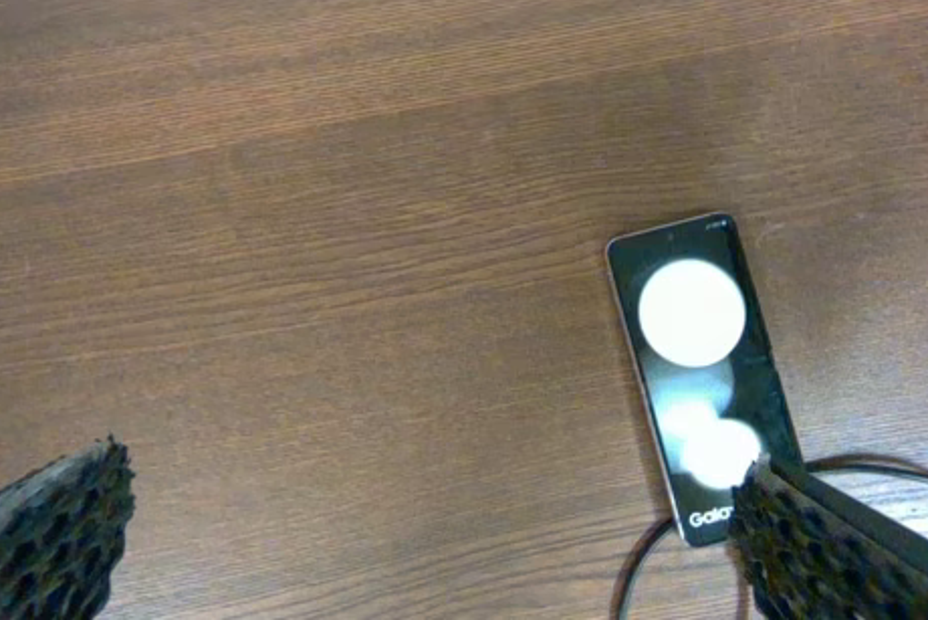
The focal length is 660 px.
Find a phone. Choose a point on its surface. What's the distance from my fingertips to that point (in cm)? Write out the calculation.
Where the fingertips would meet: pixel (440, 489), depth ≈ 9.5 cm
Phone: pixel (676, 263), depth ≈ 34.6 cm
Forward = object depth − fingertip depth = 34.6 − 9.5 = 25.1 cm
Right of the fingertips ≈ 12.2 cm
Down from the fingertips ≈ -3.1 cm
Straight-line distance = √(forward² + right² + down²) = √(25.1² + 12.2² + (-3.1)²) = 28.1 cm
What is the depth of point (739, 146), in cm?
35.8
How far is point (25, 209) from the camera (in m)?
0.358
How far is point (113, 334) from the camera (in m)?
0.354
